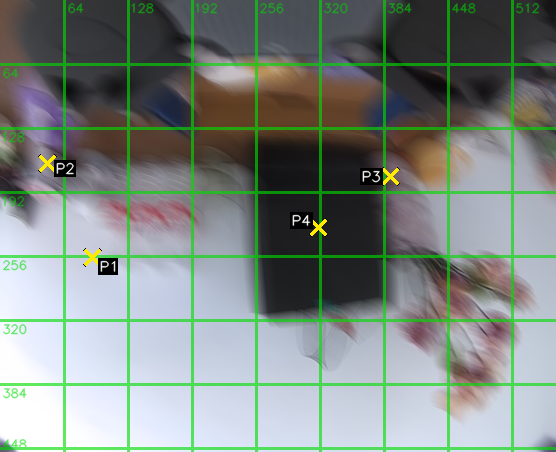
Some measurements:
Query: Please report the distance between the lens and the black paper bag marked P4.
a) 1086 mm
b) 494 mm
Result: b)
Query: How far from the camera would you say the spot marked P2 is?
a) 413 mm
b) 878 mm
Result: a)
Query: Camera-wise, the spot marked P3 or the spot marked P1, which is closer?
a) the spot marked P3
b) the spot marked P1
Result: b)
